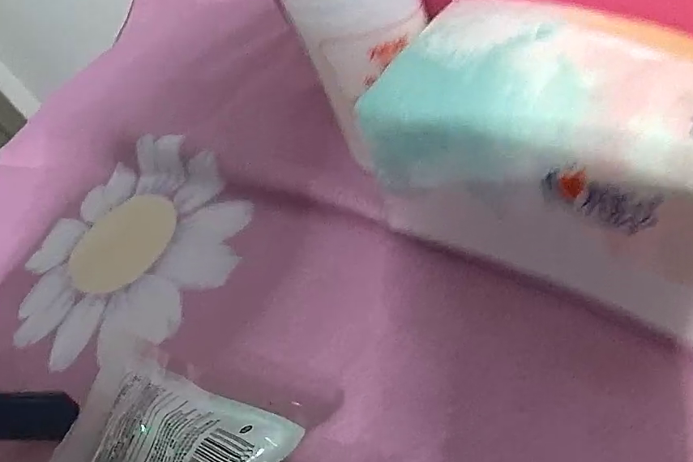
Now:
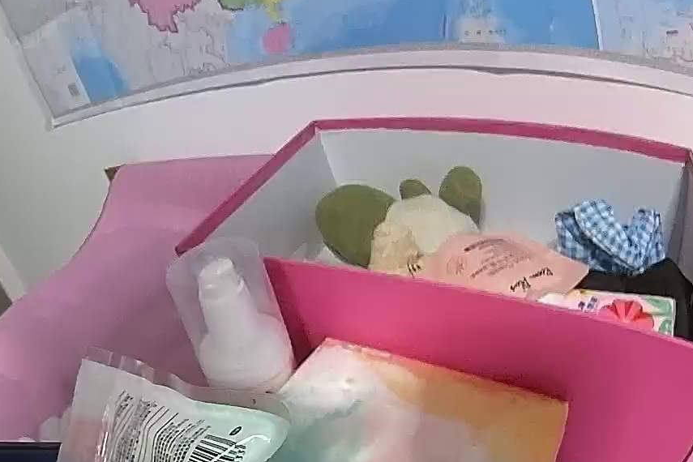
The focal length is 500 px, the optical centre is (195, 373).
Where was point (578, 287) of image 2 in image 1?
out of view
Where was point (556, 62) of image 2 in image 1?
out of view
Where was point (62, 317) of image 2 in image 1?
[100, 98]
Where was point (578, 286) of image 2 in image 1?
out of view
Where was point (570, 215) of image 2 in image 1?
out of view
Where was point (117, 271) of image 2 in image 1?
[159, 45]
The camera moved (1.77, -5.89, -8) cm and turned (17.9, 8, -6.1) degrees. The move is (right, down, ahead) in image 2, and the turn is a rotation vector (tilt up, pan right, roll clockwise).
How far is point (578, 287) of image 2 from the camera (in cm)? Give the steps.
Match in image 1: out of view, so can't triangulate
Depth: about 17.5 cm
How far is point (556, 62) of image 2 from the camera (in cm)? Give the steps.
Match in image 1: out of view, so can't triangulate
Depth: about 21.4 cm
